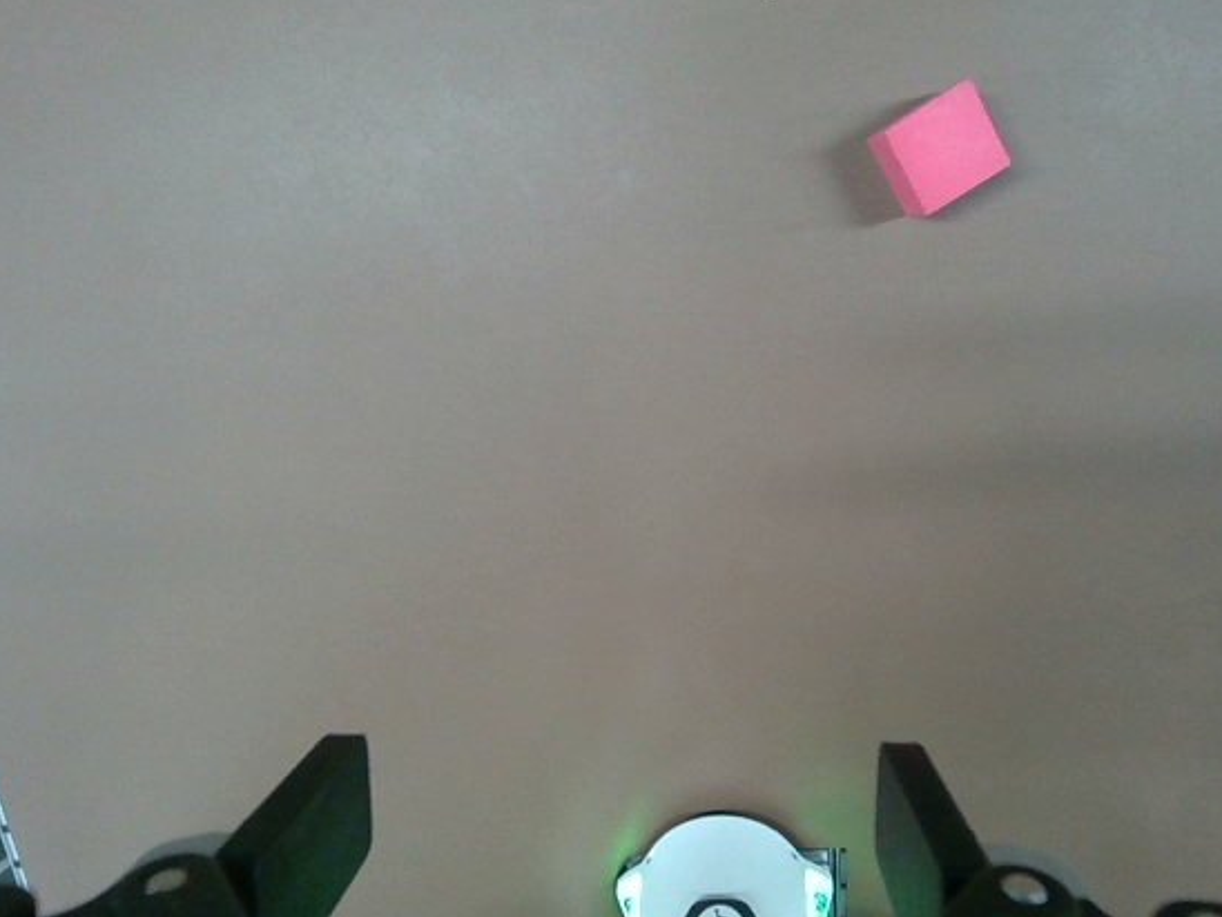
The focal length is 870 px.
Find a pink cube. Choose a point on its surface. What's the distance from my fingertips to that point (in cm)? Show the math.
Where the fingertips would meet: pixel (623, 791), depth ≈ 16.4 cm
Pink cube: pixel (942, 148), depth ≈ 53.4 cm
Forward = object depth − fingertip depth = 53.4 − 16.4 = 37.0 cm
Right of the fingertips ≈ 17.4 cm
Down from the fingertips ≈ -25.8 cm
Total distance = √(forward² + right² + down²) = √(37.0² + 17.4² + (-25.8)²) = 48.3 cm
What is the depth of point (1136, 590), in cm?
67.2
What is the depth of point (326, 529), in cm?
68.5
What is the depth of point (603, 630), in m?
0.700
